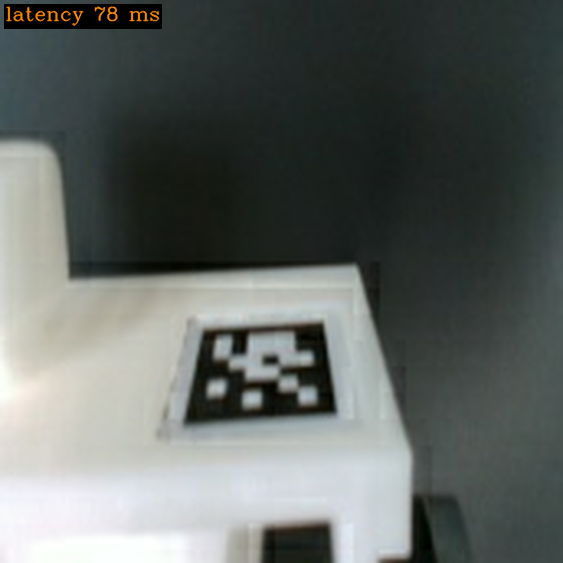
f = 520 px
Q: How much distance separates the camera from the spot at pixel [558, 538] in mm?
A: 114
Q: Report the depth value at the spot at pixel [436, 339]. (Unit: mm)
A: 106
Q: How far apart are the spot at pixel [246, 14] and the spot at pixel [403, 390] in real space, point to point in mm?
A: 53
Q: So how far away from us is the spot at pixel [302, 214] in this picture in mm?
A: 101
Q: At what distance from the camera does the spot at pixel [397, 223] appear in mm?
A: 102
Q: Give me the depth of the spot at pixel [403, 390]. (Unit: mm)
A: 108
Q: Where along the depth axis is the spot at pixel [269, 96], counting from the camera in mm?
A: 97
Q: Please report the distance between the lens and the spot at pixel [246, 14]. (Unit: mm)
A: 95
